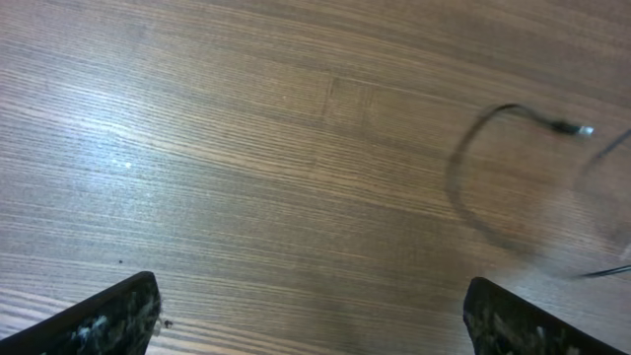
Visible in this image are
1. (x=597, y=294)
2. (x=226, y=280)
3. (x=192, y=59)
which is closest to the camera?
(x=226, y=280)

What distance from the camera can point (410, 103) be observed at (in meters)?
0.291

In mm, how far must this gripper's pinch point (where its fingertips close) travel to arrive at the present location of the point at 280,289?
168

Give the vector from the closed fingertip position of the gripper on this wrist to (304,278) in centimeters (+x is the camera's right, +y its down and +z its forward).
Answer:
(-0.9, 4.6, 16.1)

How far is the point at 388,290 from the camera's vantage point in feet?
0.867

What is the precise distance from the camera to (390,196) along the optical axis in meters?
0.276

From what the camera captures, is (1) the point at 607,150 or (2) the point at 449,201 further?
(1) the point at 607,150

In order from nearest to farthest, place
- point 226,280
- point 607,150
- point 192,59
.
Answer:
point 226,280
point 192,59
point 607,150

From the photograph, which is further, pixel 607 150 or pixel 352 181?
pixel 607 150

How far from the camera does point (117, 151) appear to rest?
249 mm

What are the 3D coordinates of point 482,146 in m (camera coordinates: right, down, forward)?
(0.155, -0.030, 0.295)

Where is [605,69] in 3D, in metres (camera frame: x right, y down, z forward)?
(0.301, -0.113, 0.329)

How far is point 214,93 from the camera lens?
0.266 m

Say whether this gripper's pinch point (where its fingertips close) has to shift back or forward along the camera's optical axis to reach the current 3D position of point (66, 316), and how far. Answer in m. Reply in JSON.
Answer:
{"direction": "back", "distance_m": 0.030}

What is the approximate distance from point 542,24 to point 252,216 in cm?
34.8

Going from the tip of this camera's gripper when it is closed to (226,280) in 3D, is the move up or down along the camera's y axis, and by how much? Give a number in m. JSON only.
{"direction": "down", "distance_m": 0.045}

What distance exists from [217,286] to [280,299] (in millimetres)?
50

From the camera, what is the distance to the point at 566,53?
324 mm

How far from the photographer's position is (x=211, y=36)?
0.272 meters

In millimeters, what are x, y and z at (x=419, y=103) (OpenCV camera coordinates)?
(95, -69, 292)

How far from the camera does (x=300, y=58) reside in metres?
0.281

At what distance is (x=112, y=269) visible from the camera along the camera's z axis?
0.777 ft

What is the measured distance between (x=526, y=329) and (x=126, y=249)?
0.256m

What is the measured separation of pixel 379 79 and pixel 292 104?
3.28 inches

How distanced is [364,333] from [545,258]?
181mm

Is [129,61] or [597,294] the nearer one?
[129,61]

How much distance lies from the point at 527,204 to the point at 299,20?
27.0cm
